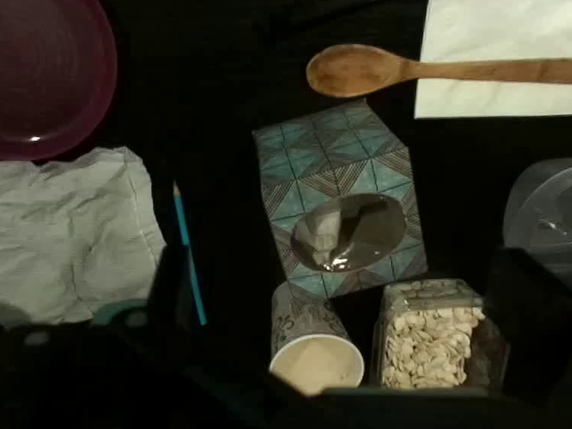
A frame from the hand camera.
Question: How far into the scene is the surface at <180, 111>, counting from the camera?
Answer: 50.5 centimetres

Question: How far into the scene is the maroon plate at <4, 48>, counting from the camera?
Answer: 45.6 centimetres

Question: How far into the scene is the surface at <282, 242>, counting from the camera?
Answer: 43.1 centimetres

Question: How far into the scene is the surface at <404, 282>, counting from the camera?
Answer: 62.6 centimetres

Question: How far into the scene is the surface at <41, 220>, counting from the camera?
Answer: 53.3 centimetres

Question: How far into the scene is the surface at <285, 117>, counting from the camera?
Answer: 52.0 centimetres

